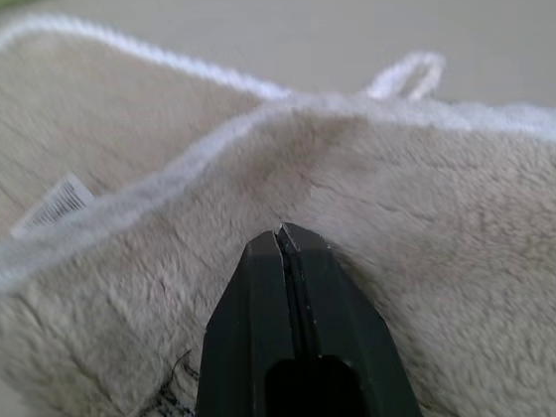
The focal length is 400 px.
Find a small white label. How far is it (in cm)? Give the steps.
Pixel: (53, 202)
Opposite edges: (16, 237), (83, 184)
Apparent size = sqrt((83 - 16)^2 + (237 - 184)^2) = 85 px
Physical size: about 2.4 cm
Depth = focal length * physical size / apparent size = 400 * 2.4 / 85 = 11.3 cm
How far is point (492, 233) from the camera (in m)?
0.084
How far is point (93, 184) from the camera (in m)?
0.121
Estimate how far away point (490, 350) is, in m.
0.072
